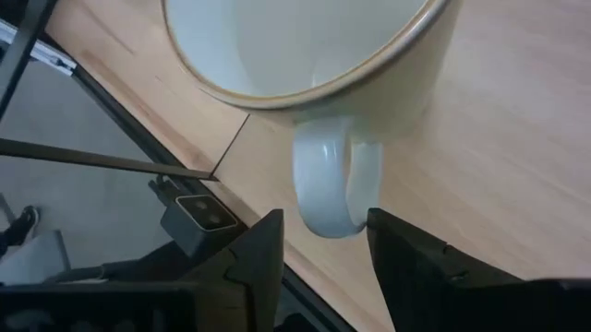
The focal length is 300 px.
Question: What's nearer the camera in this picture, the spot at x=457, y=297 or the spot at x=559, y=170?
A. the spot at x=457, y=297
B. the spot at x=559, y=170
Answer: A.

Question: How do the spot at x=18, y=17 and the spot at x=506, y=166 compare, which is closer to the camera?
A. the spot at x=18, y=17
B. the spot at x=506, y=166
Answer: B.

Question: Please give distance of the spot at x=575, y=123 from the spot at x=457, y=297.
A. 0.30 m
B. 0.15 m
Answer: B.

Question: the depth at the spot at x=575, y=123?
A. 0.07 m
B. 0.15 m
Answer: B.

